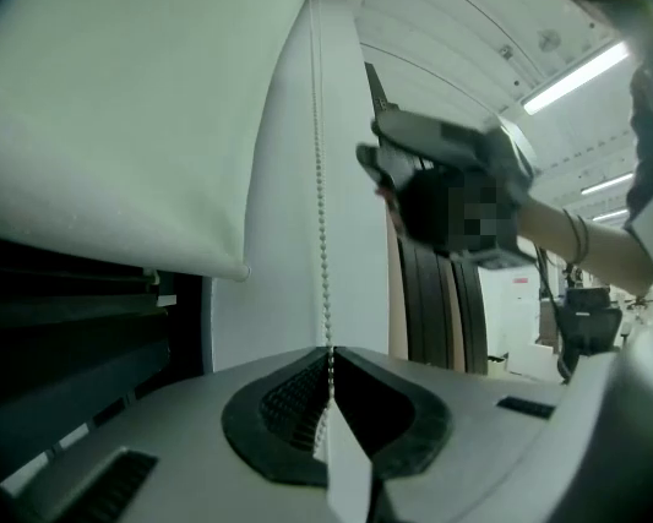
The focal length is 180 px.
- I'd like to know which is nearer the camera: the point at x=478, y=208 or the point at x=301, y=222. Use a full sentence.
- Between the point at x=478, y=208 and the point at x=301, y=222, the one more in the foreground is the point at x=478, y=208.
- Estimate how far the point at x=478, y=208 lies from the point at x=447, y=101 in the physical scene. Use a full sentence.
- Measured point to point, the point at x=447, y=101 and the point at x=478, y=208 are 2.314 m apart.
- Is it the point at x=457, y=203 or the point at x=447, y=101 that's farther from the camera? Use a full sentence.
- Between the point at x=457, y=203 and the point at x=447, y=101, the object deeper in the scene is the point at x=447, y=101.
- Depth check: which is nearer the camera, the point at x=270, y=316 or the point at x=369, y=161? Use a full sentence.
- When the point at x=270, y=316 and the point at x=369, y=161 are compared by distance to the camera, the closer is the point at x=369, y=161.
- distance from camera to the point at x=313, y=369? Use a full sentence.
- The camera is separated from the point at x=313, y=369 by 0.085 m.
